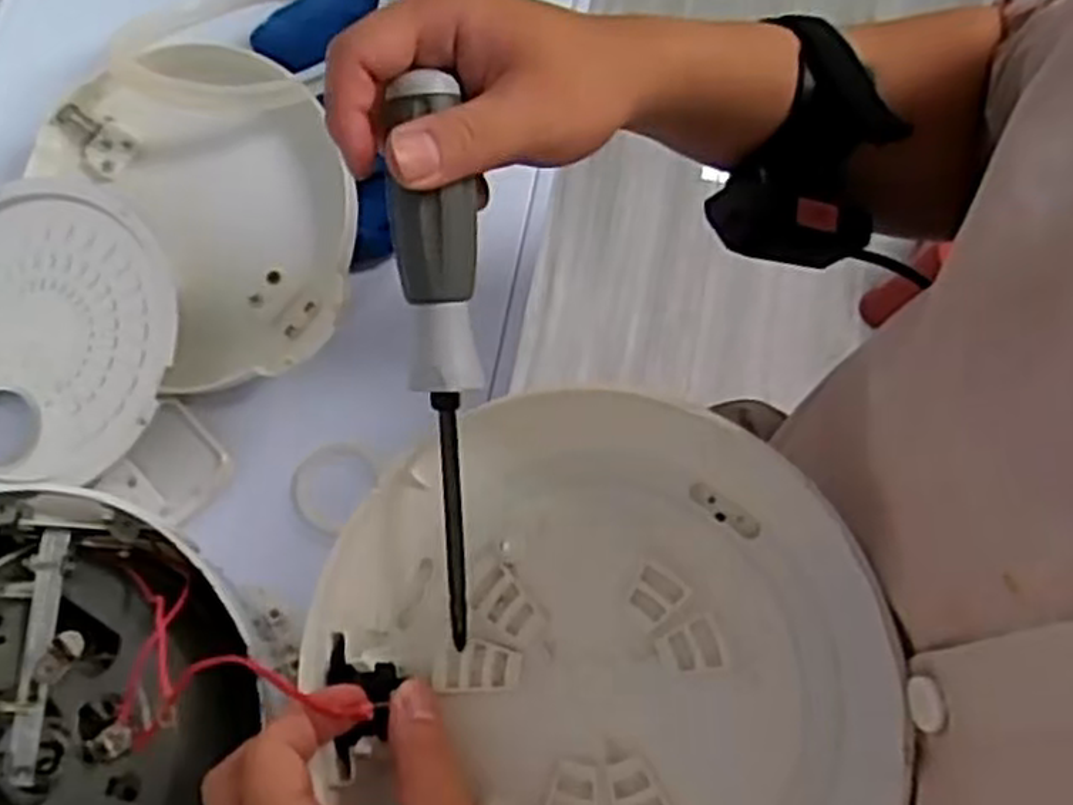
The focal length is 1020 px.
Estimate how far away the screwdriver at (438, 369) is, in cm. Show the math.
Edges: (431, 69), (456, 652)
Actual span across the line of sight ≈ 21.3 cm
Apparent span = sqrt((456 - 431)^2 + (652 - 69)^2) = 584 px
Depth = focal length * actual span / apparent span = 1020 * 21.3 / 584 = 37.2 cm
